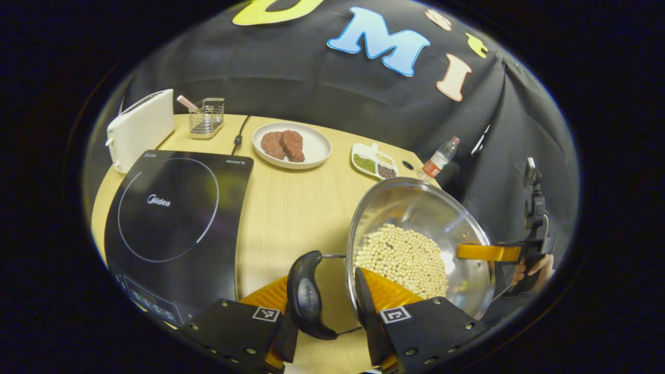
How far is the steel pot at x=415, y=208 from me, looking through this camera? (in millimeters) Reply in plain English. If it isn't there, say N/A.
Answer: 257mm from the camera.
